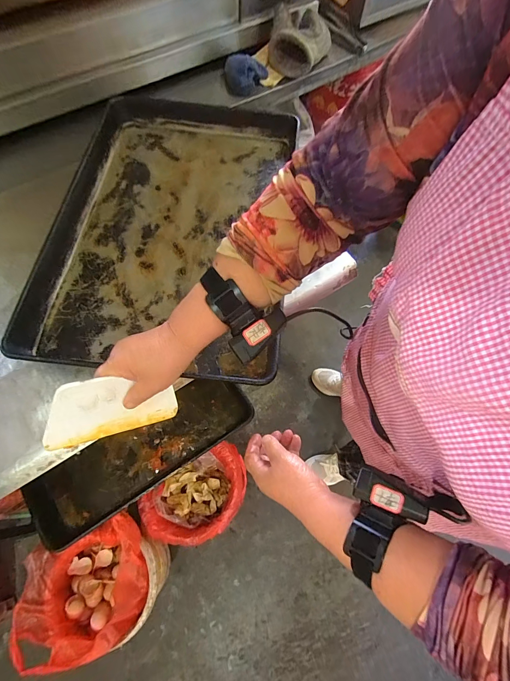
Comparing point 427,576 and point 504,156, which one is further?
point 427,576

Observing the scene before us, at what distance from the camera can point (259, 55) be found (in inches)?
35.38

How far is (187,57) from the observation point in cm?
87.0

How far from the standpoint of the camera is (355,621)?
0.915 m

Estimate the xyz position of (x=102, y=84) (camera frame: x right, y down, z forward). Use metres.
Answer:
(-0.359, -0.597, 0.799)

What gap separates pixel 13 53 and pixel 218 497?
1.129 metres

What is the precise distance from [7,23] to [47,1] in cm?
8.6

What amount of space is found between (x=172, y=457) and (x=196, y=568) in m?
0.658

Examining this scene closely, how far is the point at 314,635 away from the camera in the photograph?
0.902 meters

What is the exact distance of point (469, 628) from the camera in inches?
8.20

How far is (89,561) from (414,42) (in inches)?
44.25

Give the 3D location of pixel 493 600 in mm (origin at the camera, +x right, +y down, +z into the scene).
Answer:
(176, 192, 214)

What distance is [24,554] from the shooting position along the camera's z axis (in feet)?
3.170

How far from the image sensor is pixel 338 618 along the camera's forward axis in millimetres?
918

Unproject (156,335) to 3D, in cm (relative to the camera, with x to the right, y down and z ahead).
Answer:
(-10.7, -0.3, 34.2)

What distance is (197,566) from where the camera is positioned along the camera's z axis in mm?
979

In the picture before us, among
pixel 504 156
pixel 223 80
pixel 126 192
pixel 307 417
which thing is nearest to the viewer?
pixel 504 156

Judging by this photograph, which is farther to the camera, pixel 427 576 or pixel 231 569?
pixel 231 569

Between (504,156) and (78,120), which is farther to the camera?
(78,120)

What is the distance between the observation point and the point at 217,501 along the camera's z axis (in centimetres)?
91.1

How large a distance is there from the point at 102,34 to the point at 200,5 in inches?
10.02

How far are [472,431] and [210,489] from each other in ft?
2.823

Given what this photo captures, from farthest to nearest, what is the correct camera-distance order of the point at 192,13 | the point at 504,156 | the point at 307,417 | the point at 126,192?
the point at 307,417
the point at 192,13
the point at 126,192
the point at 504,156
